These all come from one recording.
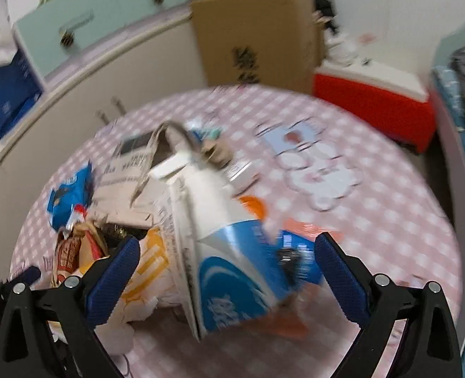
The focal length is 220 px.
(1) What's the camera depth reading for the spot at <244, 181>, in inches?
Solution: 8 inches
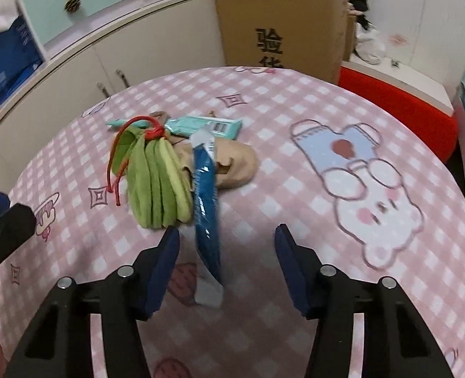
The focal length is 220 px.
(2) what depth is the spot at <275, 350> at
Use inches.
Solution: 4 inches
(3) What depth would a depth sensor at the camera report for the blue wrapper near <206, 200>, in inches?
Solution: 5 inches
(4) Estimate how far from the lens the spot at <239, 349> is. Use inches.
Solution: 4 inches
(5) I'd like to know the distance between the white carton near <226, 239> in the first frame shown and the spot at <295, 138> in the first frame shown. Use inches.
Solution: 7 inches
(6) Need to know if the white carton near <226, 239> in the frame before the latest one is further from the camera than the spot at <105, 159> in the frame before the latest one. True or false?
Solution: false
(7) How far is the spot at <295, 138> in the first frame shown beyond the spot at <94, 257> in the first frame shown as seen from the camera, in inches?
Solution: 4 inches
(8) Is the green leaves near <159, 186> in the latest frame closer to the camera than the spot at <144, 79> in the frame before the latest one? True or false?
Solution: true
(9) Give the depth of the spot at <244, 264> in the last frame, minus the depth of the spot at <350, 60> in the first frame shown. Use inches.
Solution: -31 inches
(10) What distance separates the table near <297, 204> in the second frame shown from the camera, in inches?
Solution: 5 inches
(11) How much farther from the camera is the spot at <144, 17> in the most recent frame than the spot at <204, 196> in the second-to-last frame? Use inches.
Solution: 13 inches
